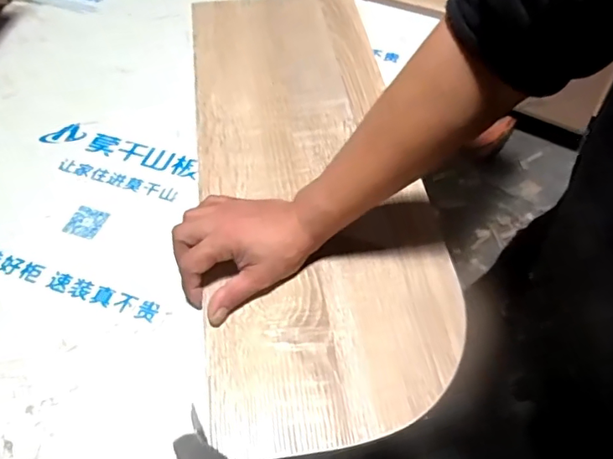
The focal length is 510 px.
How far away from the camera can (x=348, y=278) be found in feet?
1.479

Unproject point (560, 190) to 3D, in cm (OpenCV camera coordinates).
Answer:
(77.3, -11.9, 156.8)

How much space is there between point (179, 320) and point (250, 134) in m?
0.224

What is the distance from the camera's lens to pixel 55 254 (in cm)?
47.8

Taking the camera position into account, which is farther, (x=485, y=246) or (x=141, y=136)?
(x=485, y=246)

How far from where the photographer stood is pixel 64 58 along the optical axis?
65.0 cm

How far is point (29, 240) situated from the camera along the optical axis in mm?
488

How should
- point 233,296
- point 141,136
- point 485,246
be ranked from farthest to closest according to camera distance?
1. point 485,246
2. point 141,136
3. point 233,296

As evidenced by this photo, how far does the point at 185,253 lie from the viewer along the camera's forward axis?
430mm

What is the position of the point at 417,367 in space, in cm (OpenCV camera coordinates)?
(8.8, 11.0, 40.9)

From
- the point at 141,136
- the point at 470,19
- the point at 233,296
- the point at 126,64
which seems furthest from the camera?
the point at 126,64

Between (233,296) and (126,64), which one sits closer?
(233,296)

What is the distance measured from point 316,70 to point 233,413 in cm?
41.7

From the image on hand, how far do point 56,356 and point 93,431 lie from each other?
7.4 cm

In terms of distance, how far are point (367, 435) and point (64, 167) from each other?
40.8 centimetres

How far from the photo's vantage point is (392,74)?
651mm

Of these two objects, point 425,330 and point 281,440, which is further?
point 425,330

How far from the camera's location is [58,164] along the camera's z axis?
21.39 inches

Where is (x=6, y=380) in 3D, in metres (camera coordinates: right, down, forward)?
(-0.240, 0.121, 0.407)

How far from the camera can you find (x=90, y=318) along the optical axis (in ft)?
1.449

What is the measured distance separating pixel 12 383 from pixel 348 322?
0.274 metres

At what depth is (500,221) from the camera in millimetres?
1522

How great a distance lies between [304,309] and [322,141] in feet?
0.665
